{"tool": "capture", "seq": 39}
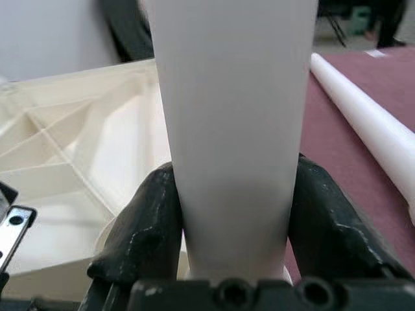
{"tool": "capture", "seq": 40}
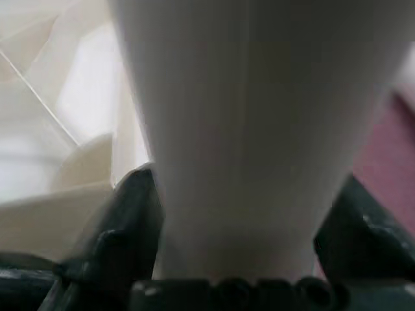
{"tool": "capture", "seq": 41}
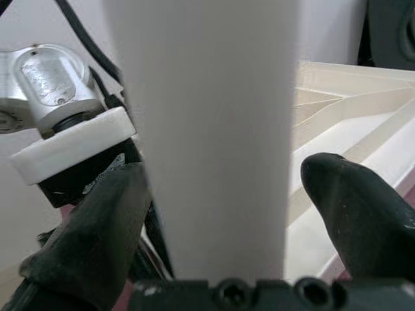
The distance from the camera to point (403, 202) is 6.7 centimetres.
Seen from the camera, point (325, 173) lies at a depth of 9.1 centimetres.
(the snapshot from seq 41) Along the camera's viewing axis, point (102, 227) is 6.5 centimetres out.
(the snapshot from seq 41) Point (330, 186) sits 8.7 centimetres from the camera.
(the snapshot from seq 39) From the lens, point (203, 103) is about 5.9 centimetres away.
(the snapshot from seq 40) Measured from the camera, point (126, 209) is 6.4 centimetres away.
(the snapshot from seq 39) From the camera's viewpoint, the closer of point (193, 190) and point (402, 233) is point (193, 190).
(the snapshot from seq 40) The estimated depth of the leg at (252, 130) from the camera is 6.0 centimetres.
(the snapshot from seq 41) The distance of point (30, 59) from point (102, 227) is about 16.4 centimetres.
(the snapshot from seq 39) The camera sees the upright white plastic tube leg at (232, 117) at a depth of 5.8 centimetres.
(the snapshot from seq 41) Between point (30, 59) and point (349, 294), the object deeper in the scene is point (30, 59).
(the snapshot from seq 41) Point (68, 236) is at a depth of 6.2 centimetres.
